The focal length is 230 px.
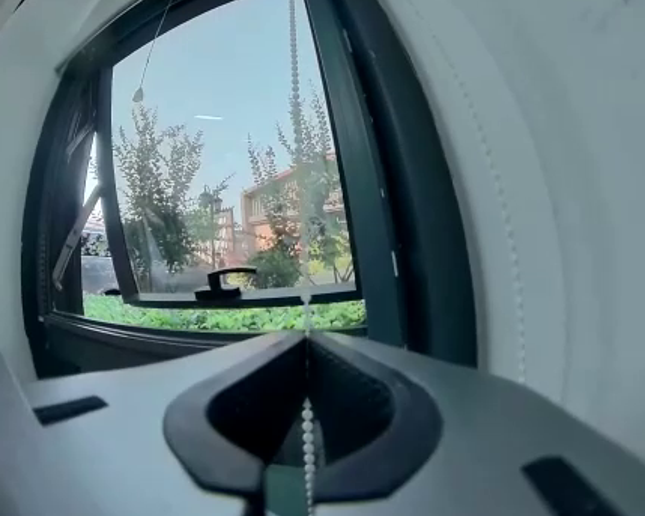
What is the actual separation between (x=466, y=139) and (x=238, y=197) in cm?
42.4

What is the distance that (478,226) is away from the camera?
13.5 centimetres

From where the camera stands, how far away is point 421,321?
18.2 cm

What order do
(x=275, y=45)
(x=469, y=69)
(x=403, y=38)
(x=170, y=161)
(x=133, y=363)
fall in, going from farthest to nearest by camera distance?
(x=170, y=161) → (x=275, y=45) → (x=133, y=363) → (x=403, y=38) → (x=469, y=69)

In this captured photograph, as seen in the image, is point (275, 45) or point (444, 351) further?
point (275, 45)

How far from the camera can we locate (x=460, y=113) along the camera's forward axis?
0.118m

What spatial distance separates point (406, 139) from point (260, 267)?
1.273 ft

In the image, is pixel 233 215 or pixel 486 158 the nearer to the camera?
pixel 486 158

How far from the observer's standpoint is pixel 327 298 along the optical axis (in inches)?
18.01

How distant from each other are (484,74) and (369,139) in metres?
0.127

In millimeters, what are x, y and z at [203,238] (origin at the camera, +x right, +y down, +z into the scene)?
(-268, -38, 474)

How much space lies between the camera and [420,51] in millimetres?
135

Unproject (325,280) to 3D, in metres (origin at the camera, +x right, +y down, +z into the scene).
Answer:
(0.006, 0.046, 0.461)

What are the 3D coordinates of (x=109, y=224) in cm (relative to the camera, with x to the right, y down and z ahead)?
(-59.4, -6.9, 48.1)

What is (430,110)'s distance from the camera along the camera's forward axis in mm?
155

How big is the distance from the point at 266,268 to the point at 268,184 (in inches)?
6.91

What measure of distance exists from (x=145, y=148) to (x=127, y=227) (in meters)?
0.226

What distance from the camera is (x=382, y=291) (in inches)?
7.88

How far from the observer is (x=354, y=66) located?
20.1cm

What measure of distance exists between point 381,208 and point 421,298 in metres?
0.085

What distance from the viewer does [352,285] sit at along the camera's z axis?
0.449 meters

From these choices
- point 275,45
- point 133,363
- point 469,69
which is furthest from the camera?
point 275,45
